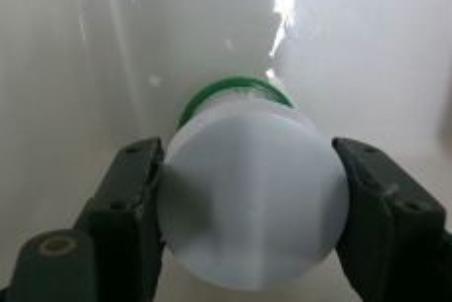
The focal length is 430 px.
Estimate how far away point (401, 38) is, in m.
0.155
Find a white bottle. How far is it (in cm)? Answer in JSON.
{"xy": [249, 210], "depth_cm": 8.8}
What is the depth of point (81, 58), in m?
0.151
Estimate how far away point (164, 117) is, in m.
0.162
